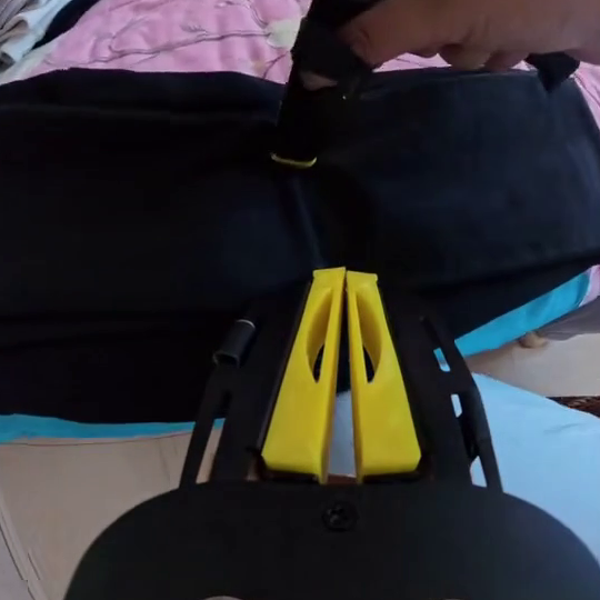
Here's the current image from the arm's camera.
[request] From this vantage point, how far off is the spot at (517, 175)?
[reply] 20.8 cm.
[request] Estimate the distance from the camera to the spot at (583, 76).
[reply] 29.0 cm.
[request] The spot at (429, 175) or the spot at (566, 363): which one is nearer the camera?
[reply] The spot at (429, 175).
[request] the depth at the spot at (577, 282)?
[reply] 28.1 cm.
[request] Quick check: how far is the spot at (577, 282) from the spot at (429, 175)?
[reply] 25.9 cm.
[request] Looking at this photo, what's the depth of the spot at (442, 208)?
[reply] 20.4 cm.
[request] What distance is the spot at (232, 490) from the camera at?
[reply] 5.6 cm.
